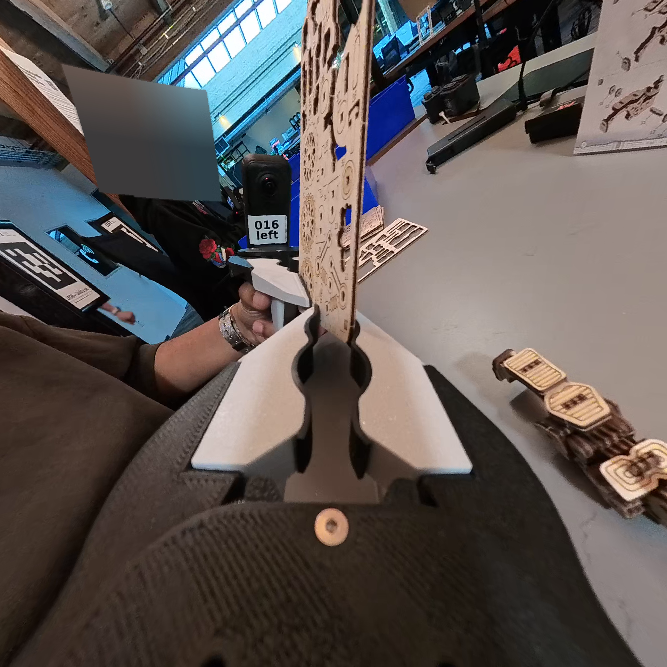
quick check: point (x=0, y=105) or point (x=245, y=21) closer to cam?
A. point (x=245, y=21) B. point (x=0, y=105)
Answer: B
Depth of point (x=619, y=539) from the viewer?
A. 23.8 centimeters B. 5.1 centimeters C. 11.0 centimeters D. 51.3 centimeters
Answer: C
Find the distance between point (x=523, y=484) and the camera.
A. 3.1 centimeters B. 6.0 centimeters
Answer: B
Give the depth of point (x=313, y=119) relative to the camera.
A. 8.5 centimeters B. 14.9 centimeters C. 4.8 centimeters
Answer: B
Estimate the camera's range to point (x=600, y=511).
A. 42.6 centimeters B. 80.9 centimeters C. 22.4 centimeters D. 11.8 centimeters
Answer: D
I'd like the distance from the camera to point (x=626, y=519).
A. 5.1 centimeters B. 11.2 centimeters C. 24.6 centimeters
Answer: B
